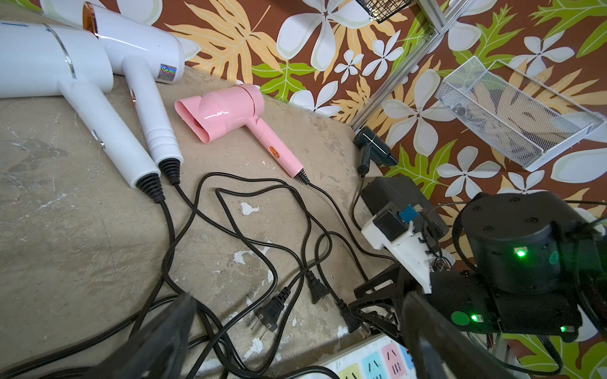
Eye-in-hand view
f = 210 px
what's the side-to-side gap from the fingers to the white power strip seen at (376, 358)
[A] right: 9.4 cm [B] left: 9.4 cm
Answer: A
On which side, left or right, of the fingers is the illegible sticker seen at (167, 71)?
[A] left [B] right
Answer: A
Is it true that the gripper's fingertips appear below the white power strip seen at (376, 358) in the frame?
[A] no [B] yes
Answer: A
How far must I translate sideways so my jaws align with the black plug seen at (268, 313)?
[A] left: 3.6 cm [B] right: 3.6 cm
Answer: A
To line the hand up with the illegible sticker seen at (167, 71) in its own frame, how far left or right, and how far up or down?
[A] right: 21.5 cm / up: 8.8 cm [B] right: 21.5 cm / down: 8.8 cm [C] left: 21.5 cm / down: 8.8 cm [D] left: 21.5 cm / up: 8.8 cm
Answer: D
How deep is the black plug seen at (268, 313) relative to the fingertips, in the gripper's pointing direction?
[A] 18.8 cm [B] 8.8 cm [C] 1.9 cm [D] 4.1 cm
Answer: B
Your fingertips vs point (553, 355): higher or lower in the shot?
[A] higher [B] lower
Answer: A
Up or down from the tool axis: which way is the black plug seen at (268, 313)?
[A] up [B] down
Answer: B
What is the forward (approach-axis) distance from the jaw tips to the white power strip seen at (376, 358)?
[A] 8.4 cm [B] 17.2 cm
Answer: A
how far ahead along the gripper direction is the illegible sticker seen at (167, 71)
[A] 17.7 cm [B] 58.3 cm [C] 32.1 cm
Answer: C
